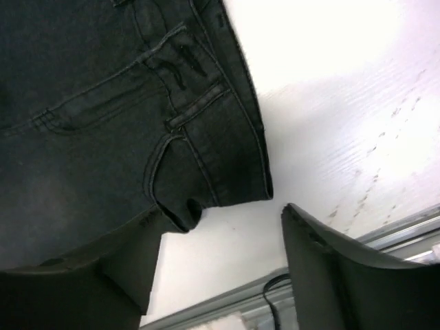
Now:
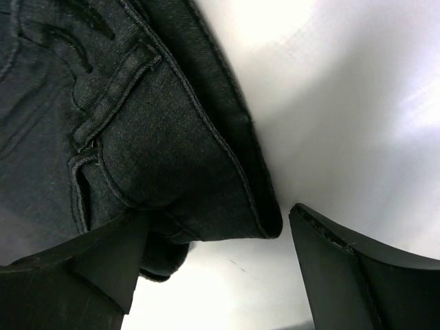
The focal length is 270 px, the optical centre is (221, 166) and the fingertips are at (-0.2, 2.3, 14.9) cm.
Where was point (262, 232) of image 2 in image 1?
[267, 195]
